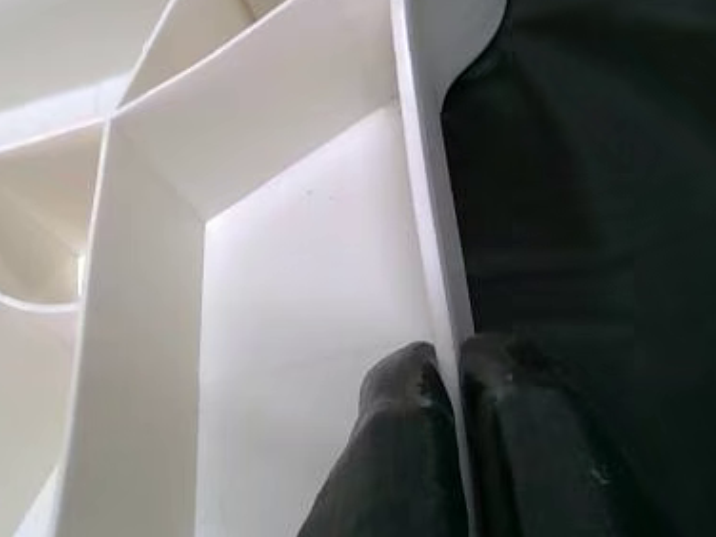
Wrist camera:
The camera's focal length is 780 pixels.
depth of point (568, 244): 137 mm
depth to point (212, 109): 158 mm
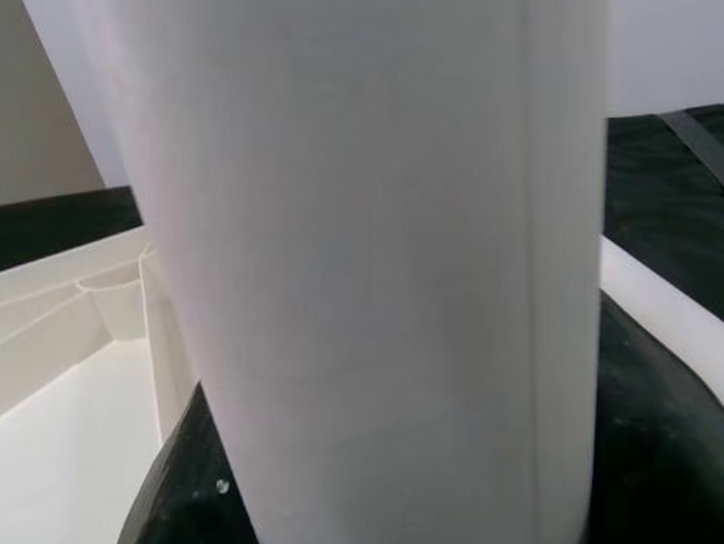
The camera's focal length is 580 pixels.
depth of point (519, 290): 61 mm
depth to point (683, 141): 448 mm
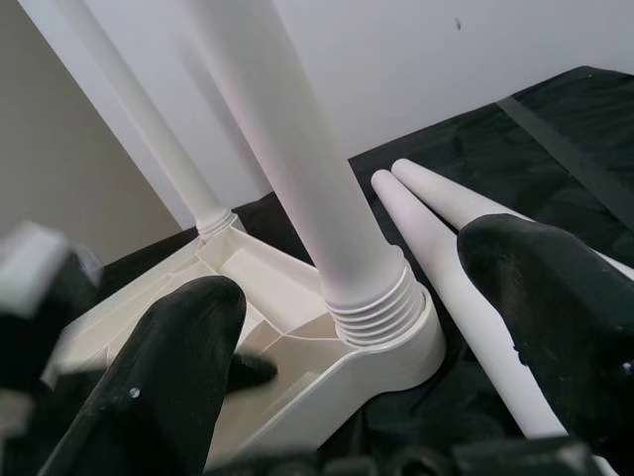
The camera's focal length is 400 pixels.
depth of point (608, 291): 62 mm
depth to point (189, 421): 70 mm
